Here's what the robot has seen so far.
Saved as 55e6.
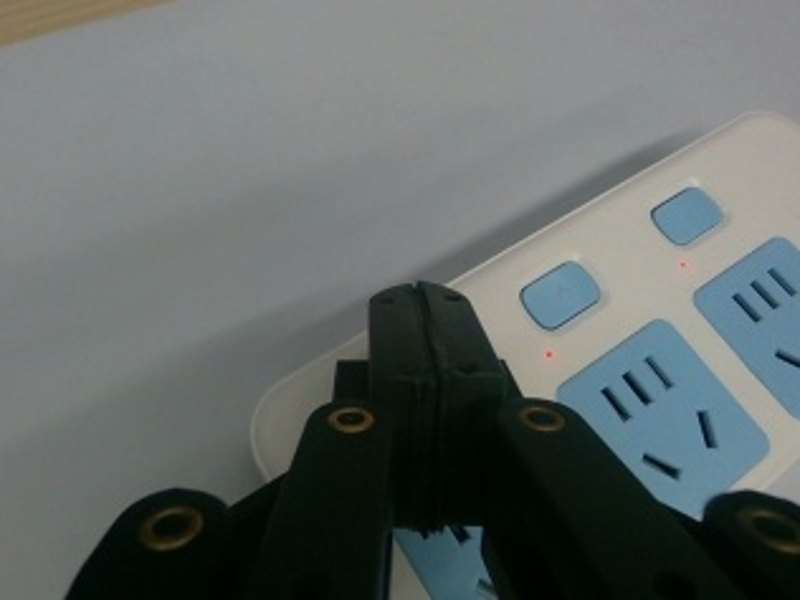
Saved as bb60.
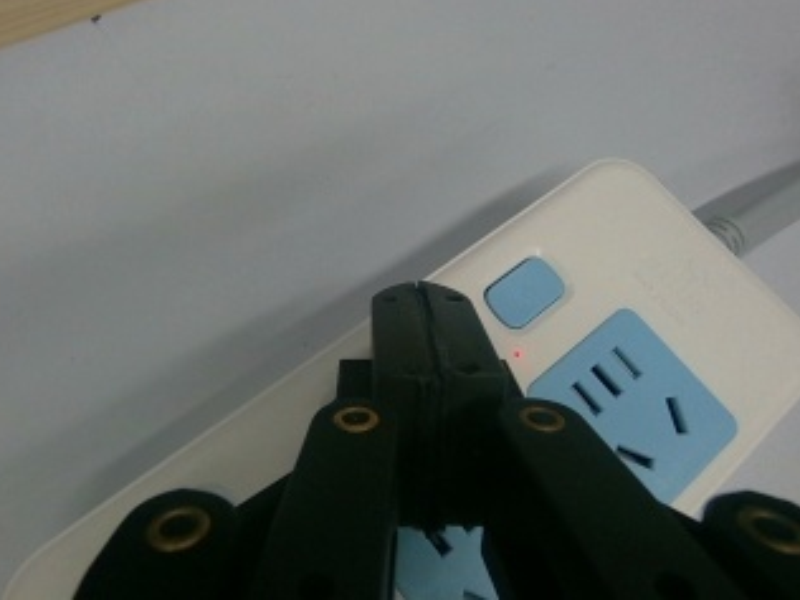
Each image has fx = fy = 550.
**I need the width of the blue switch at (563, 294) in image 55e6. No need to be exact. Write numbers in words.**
eleven millimetres

